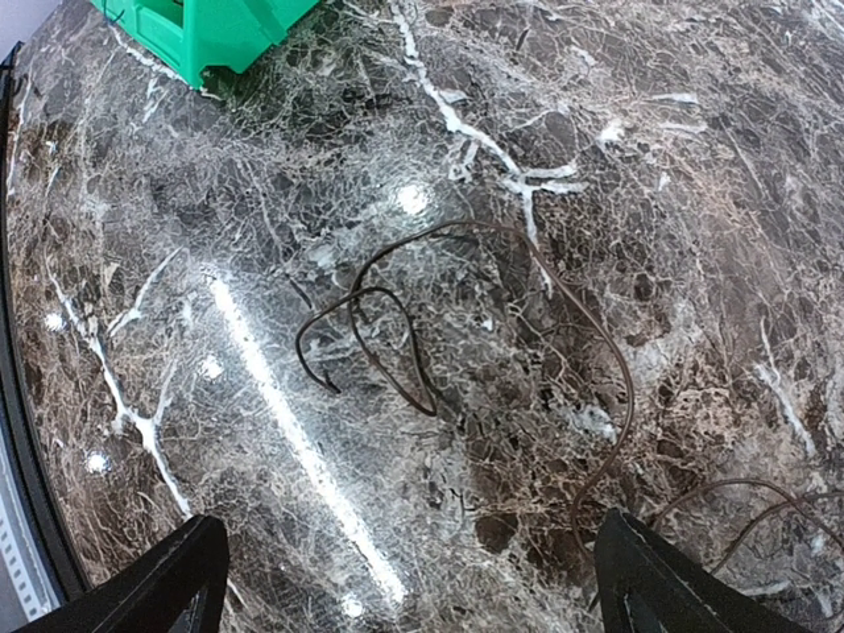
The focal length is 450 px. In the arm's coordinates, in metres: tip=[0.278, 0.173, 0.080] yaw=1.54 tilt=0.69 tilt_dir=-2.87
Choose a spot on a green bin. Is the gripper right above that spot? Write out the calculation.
Green bin: at (194, 33)
Spot straight below the gripper: (457, 494)
Gap right in the picture ≈ -0.121 m
Gap up in the picture ≈ 0.215 m
Picture right, in the arm's axes = (cos(yaw), sin(yaw)) = (cos(1.54), sin(1.54)) = (0.031, 1.000)
Picture up, in the arm's axes = (-sin(yaw), cos(yaw)) = (-1.000, 0.031)
Move = gap right × picture right + gap up × picture up = -0.121 × (0.031, 1.000) + 0.215 × (-1.000, 0.031) = (-0.219, -0.114) m
Goal = tip + move = (0.278, 0.173) + (-0.219, -0.114) = (0.059, 0.059) m
Length of the move = √((-0.219)² + (-0.114)²) = 0.247 m
Lined up (within 0.02 m)? 0.247 ≥ 0.02, so no
